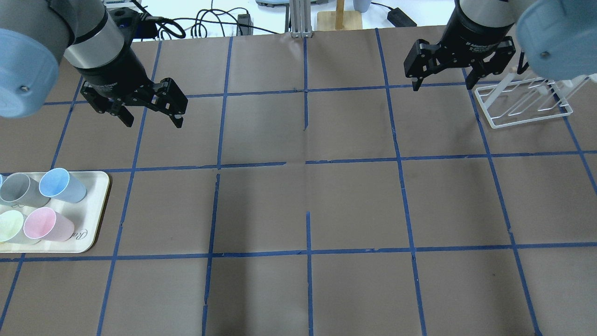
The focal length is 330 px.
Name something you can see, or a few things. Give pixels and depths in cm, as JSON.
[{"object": "white wire cup rack", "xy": [505, 104], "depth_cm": 91.5}, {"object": "aluminium frame post", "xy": [301, 24], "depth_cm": 101.8}, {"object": "black power adapter", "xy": [396, 16], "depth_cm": 116.0}, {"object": "blue cup on desk", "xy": [362, 6], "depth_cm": 117.9}, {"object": "pink cup", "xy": [45, 223], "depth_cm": 81.5}, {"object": "pale green cup", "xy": [11, 222], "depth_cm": 80.6}]
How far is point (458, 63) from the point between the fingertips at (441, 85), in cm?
7.7
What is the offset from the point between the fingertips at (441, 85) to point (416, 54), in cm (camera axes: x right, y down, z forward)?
-7.4, -2.4, -8.5
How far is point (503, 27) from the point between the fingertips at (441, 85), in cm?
16.2
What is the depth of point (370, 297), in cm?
73.9
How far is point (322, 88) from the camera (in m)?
0.983
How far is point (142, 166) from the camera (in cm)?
90.5
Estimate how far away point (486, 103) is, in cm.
90.3
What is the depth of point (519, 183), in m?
0.828
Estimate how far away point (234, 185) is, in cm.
86.9
